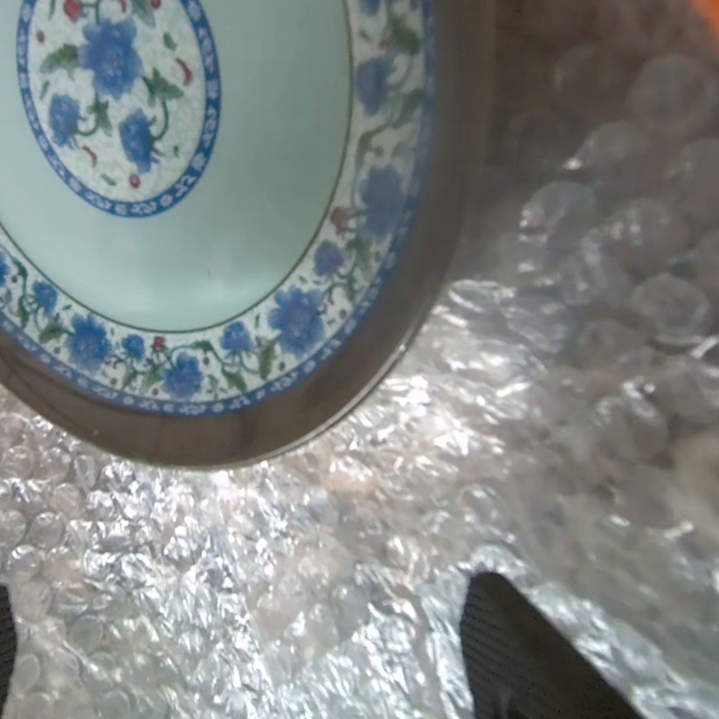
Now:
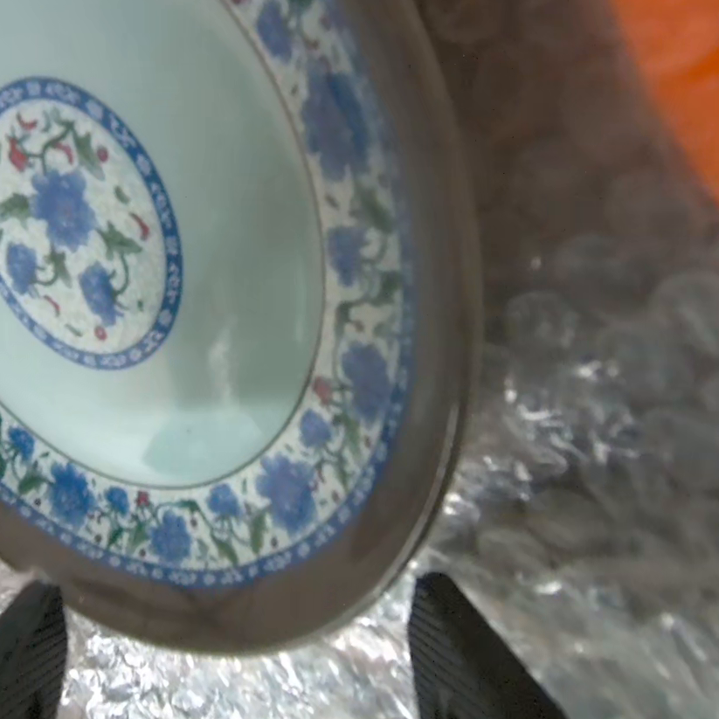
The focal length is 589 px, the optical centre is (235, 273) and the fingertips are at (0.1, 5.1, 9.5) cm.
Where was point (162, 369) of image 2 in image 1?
[190, 216]
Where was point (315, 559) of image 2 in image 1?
[320, 371]
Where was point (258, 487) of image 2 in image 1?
[270, 320]
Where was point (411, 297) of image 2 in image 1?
[430, 109]
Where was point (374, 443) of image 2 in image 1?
[383, 255]
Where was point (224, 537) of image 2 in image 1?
[235, 370]
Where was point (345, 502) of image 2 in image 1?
[352, 315]
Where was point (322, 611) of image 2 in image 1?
[322, 413]
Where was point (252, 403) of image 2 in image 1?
[271, 244]
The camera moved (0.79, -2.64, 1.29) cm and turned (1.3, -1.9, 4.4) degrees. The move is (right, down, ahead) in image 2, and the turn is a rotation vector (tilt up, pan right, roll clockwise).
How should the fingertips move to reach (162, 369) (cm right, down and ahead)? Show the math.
In image 1: (190, 216)
Lens distortion: small
Corrected for the turn = (190, 216) rotated by (-1.3, 1.9, -4.4) degrees = (206, 232)
Parallax in y = 232 - 369 = -137 px
Pixels from centre = 232 - 273 = -41 px
Depth = (focal length * move down - pixels from centre * move ahead) / parallax = (589 * (-2.64) - (-41) * 1.29) / (-137) = (-1554.96 - (-52.89)) / (-137) = -1502.07 / (-137) = 11.0 cm
Right of the camera = (x - centre x) * depth / focal length = (162 - 235) * 11.0 / 589 = -1.4 cm
Down from the camera = (y - centre y) * depth / focal length = (369 - 273) * 11.0 / 589 = 1.8 cm
Offset = (right, down, depth) - fingertips = (-1.4, 1.8, 11.0) - (0.1, 5.1, 9.5) = (-1.5, -3.3, 1.5) cm
Between the fingers? no
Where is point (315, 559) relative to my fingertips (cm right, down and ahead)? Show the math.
In image 1: (320, 371)
Lens distortion: small
Corrected for the turn = (320, 371) rotated by (-1.3, 1.9, -4.4) degrees = (348, 378)
Parallax in y = 378 - 559 = -181 px
Pixels from centre = 378 - 273 = 105 px
Depth = (focal length * move down - pixels from centre * move ahead) / parallax = (589 * (-2.64) - 105 * 1.29) / (-181) = (-1554.96 - 135.45) / (-181) = -1690.41 / (-181) = 9.3 cm
Right of the camera ~ 1.3 cm
Down from the camera ~ 4.2 cm
Offset = (right, down, depth) - fingertips = (1.3, 4.2, 9.3) - (0.1, 5.1, 9.5) = (1.2, -0.9, -0.2) cm
Between the fingers? yes
